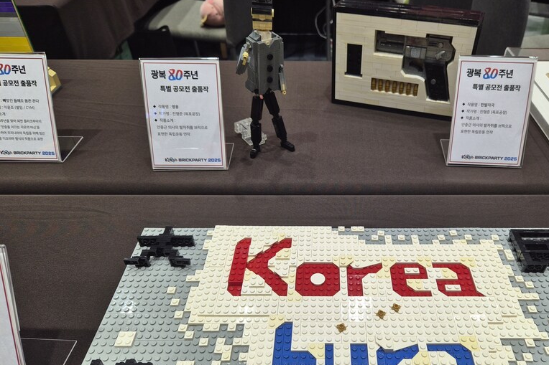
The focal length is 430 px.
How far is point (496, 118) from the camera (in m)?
0.59
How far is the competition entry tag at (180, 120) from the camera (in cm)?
62.1
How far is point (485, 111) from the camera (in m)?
0.59
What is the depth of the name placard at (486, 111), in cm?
62.4
